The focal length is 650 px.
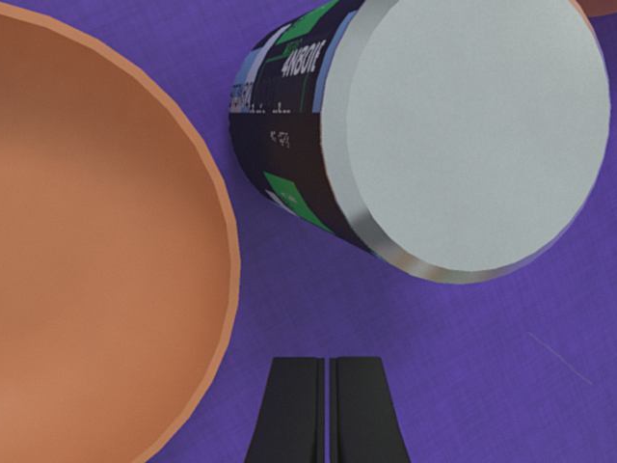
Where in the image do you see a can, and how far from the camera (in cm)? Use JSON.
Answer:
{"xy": [428, 127], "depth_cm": 13.6}

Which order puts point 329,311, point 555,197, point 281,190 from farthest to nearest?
point 329,311
point 281,190
point 555,197

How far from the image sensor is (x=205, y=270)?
8.39 inches

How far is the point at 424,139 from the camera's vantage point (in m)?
0.137

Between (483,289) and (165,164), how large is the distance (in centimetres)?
14.8

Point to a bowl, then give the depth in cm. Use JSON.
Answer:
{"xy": [56, 245], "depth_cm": 21.9}

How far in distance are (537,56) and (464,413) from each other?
189mm

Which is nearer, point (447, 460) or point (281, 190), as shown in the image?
point (281, 190)

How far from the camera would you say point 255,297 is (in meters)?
0.248

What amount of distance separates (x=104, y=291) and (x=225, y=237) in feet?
0.182

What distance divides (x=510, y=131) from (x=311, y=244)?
12.0 centimetres

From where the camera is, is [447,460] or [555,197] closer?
[555,197]

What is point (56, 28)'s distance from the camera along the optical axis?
17.3 centimetres

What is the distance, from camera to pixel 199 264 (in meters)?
0.215

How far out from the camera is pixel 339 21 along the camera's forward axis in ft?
0.457

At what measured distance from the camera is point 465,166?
14.1cm

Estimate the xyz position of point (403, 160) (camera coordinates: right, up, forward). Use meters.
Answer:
(0.020, 0.015, 0.136)

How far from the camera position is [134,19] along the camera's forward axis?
0.714 feet

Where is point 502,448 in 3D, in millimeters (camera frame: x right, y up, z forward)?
(90, -100, 297)
